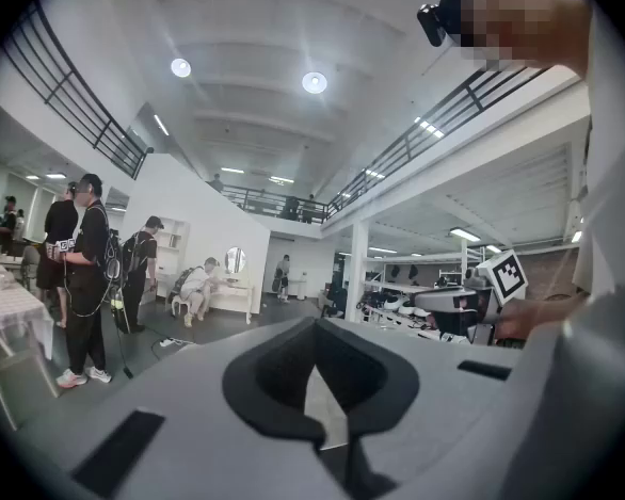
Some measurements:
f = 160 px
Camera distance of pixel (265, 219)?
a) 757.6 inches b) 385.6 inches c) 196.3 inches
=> c
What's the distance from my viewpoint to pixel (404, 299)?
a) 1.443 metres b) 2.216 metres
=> b
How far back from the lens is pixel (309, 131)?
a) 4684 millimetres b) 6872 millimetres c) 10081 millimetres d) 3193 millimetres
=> a
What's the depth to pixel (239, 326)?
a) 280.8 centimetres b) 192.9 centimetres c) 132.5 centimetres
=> a
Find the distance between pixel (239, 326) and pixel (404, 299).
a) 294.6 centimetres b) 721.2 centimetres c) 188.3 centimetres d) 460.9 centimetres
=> a
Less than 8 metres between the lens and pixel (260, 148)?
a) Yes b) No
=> a
